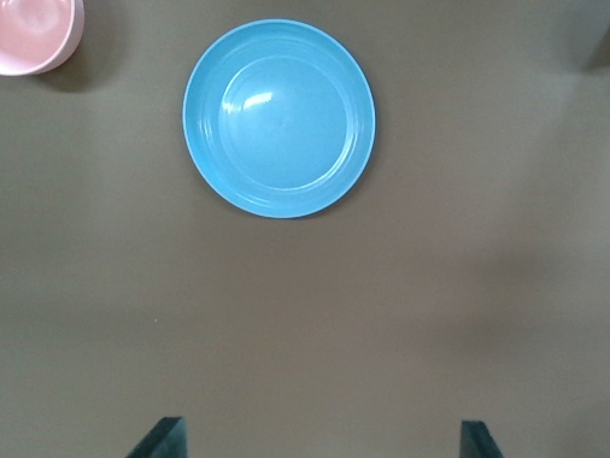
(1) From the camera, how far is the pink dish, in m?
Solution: 0.467 m
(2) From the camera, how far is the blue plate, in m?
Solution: 0.497 m
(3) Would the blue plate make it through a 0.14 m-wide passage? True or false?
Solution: False
